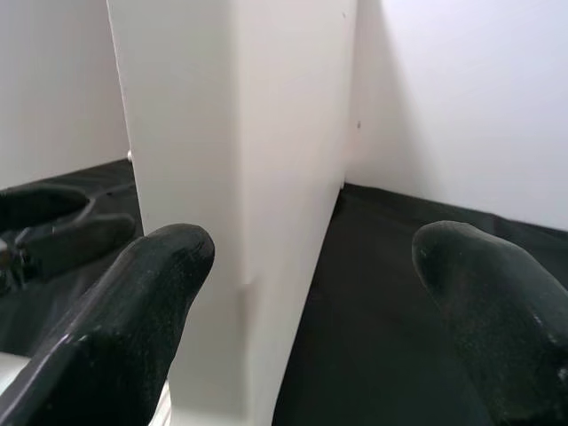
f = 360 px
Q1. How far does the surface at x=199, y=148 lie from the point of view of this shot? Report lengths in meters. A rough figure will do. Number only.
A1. 0.12

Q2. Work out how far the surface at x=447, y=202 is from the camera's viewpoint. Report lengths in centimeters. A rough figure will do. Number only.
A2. 59

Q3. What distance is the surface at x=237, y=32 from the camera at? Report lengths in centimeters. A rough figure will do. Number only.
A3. 11

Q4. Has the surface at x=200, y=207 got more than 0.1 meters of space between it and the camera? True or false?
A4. True

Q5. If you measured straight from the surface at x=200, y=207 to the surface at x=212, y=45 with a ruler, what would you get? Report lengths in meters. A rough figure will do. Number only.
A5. 0.05

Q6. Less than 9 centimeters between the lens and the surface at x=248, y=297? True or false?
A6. False

